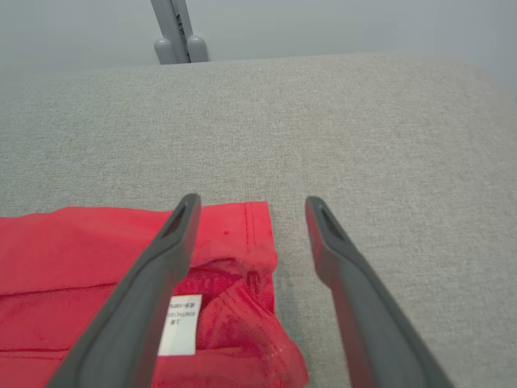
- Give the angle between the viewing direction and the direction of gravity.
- 30°
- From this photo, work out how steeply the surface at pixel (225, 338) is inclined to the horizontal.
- 29°
